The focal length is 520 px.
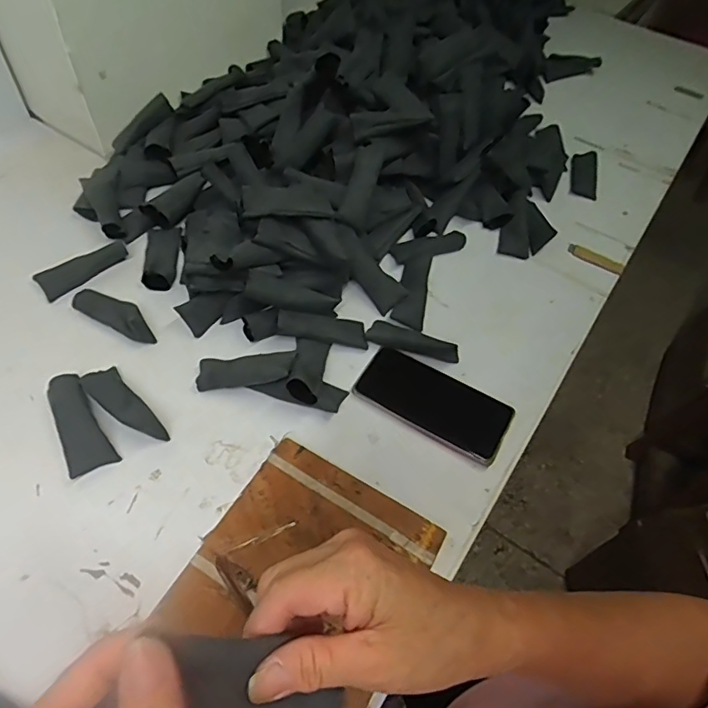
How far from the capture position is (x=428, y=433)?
0.529 meters

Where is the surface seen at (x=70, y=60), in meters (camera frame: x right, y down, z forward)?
(-0.363, -0.375, 0.661)

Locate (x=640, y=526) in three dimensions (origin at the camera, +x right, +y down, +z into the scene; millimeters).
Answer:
(507, 304, 914)

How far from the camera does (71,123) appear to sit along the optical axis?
763 millimetres

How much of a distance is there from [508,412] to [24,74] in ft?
2.706

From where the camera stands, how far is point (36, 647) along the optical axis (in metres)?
0.396

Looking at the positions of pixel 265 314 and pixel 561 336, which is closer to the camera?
pixel 265 314

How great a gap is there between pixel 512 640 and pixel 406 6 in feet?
3.259

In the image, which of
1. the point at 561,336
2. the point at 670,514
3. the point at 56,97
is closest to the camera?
the point at 561,336

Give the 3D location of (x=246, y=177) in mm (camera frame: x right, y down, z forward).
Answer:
(-134, -219, 641)

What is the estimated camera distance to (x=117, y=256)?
640mm

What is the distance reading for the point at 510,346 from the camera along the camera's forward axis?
644mm

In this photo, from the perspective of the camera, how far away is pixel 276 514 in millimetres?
463

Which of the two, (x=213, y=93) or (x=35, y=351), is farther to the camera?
(x=213, y=93)

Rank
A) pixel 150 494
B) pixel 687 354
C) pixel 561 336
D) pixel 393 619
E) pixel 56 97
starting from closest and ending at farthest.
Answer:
1. pixel 393 619
2. pixel 150 494
3. pixel 561 336
4. pixel 56 97
5. pixel 687 354

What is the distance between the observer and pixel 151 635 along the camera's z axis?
0.599 ft

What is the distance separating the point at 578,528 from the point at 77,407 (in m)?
1.171

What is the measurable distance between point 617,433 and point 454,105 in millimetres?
1063

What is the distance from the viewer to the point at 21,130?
786 mm

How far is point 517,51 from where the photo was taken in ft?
2.964

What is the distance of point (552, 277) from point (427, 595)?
1.815 ft

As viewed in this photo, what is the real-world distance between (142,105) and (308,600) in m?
0.774

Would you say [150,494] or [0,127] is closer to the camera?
[150,494]
